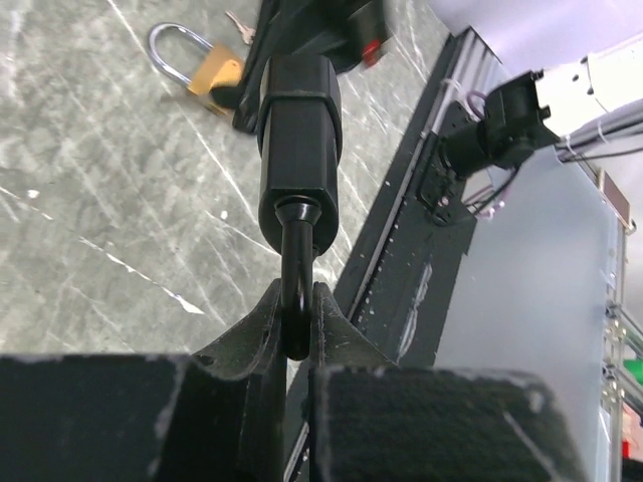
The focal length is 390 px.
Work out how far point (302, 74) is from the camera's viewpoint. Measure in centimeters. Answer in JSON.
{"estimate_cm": 12}
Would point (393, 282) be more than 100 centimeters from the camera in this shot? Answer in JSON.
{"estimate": false}
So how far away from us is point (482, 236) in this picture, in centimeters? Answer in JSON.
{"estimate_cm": 56}
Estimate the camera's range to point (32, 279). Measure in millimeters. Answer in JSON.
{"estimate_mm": 268}
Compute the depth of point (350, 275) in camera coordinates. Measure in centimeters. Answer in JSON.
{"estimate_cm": 42}
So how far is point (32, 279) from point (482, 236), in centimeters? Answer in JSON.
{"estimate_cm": 52}
